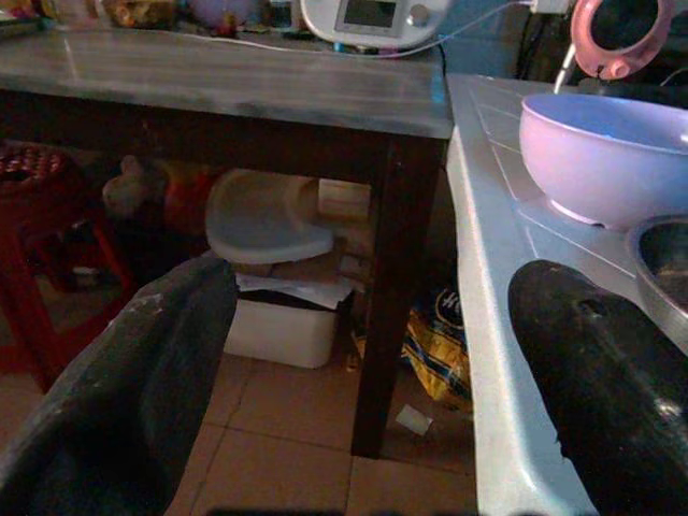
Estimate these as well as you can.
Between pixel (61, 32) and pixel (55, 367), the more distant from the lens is pixel (55, 367).
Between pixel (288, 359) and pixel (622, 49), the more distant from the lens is pixel (288, 359).
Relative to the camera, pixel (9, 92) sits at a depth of 52 cm.
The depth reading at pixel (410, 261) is 58 cm.
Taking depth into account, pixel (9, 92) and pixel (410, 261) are 53 cm apart.
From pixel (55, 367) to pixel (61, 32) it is 64 cm.
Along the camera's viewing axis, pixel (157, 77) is 53 cm out.
